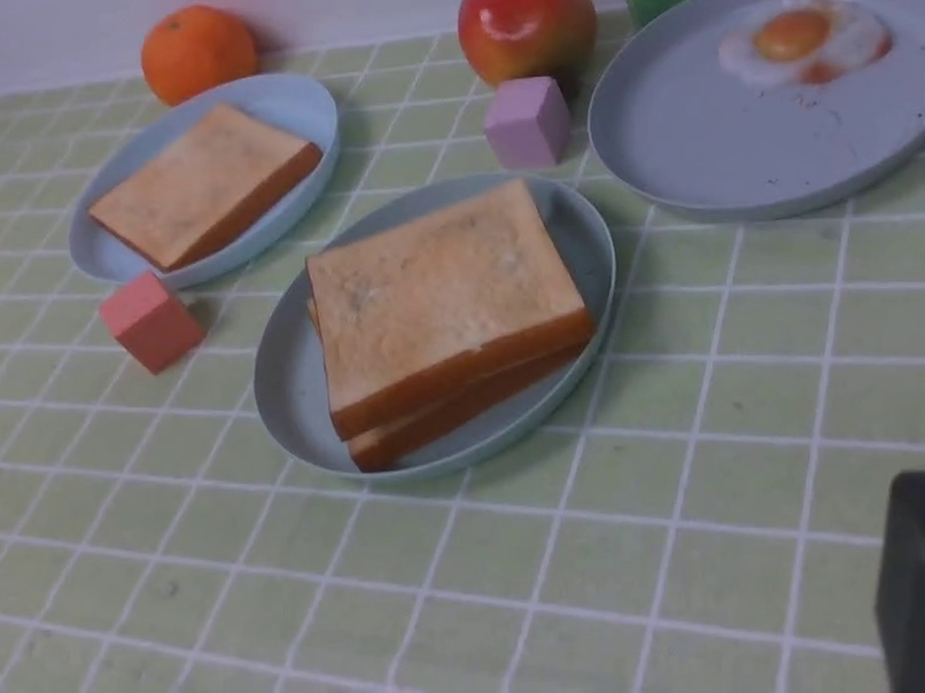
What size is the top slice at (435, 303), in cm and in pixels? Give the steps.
Real size ≈ 11.2 cm
Edge pixels: (323, 350), (557, 253)
Apparent size = √((557 − 323)² + (350 − 253)²) = 253 px
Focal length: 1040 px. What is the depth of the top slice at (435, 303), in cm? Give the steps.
Distance from the camera = focal length × real size / apparent size = 1040 × 11.2 / 253 = 46.0 cm
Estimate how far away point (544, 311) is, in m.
0.44
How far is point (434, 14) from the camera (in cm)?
70.8
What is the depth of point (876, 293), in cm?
43.5
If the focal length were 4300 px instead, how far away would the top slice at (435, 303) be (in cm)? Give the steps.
Distance from the camera = focal length × real size / apparent size = 4300 × 11.2 / 253 = 190.4 cm
